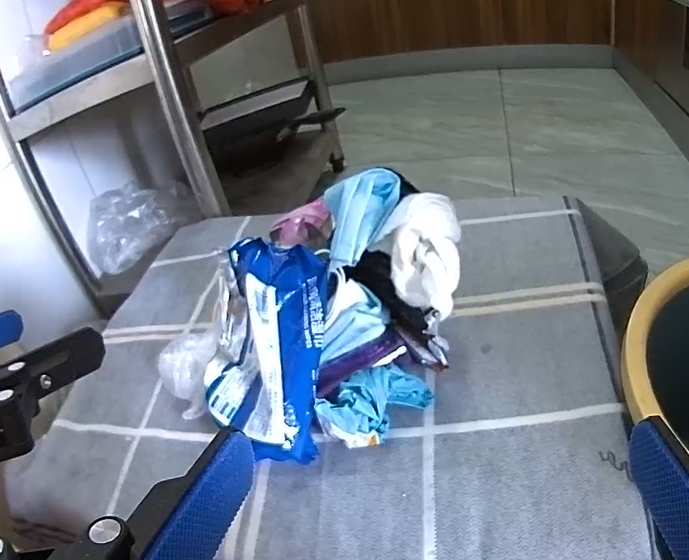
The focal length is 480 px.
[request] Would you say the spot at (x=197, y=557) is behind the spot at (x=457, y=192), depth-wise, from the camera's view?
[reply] no
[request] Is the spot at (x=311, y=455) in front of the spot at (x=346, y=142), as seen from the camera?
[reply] yes
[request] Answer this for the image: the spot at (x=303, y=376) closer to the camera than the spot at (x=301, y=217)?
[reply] yes
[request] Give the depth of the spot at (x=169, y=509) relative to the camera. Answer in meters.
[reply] around 0.081 metres
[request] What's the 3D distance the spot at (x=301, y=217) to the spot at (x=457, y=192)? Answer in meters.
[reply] around 0.629 metres
